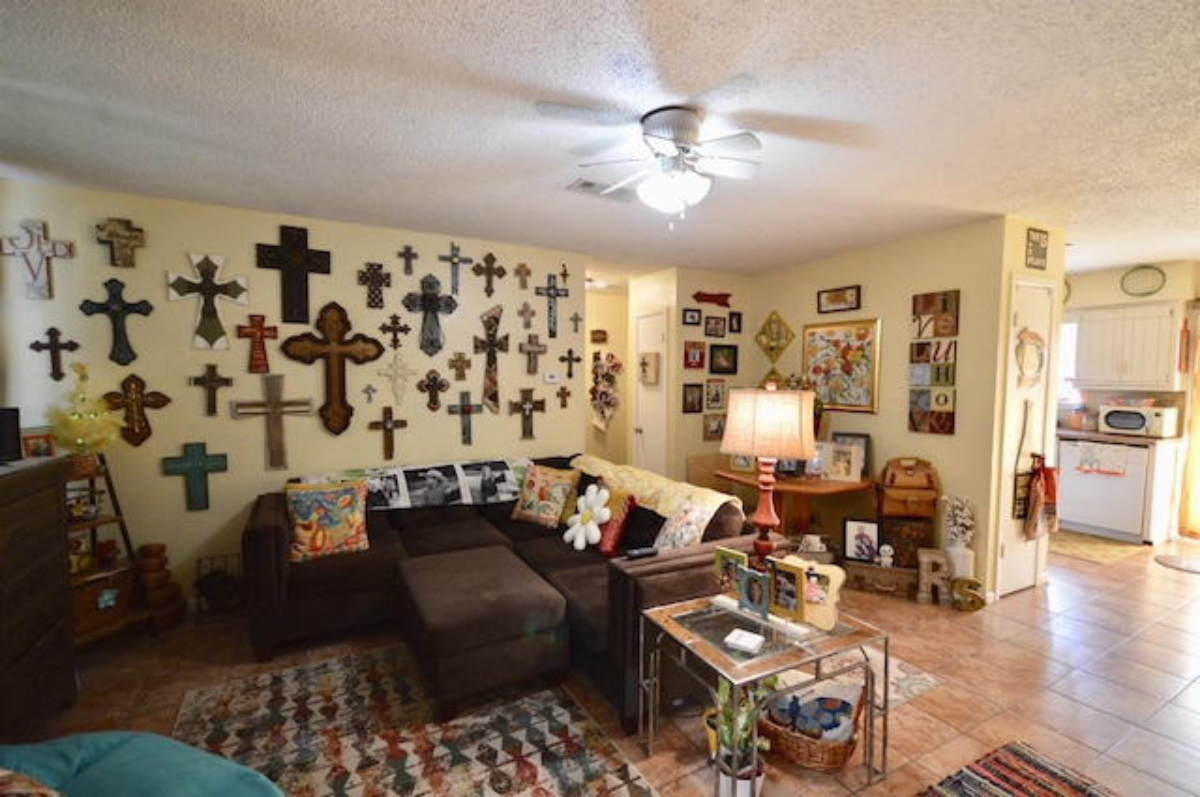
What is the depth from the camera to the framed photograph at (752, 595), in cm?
184.5
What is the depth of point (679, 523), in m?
2.602
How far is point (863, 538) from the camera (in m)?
3.666
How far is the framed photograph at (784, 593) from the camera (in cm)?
178.1
